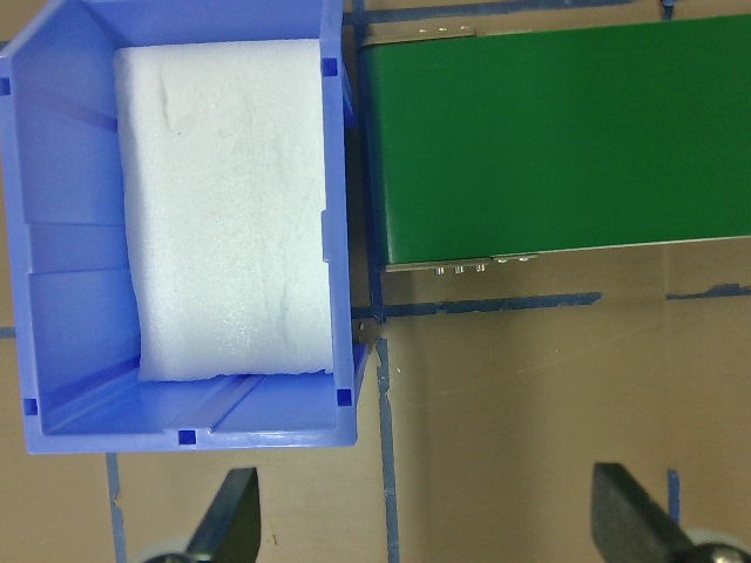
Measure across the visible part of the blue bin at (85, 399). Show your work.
Physical span ≈ 21.5 cm
Opposite edges: (9, 234), (345, 213)
Span in the image = sqrt((345 - 9)^2 + (234 - 213)^2) = 337 px
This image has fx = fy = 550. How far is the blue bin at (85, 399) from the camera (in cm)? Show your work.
Distance = focal length * physical span / span in the image = 550 * 21.5 / 337 = 35.1 cm
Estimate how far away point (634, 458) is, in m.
0.48
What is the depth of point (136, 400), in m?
0.41
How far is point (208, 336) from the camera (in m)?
0.45
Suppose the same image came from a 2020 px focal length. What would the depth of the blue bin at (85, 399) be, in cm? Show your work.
Distance = focal length * physical span / span in the image = 2020 * 21.5 / 337 = 128.9 cm
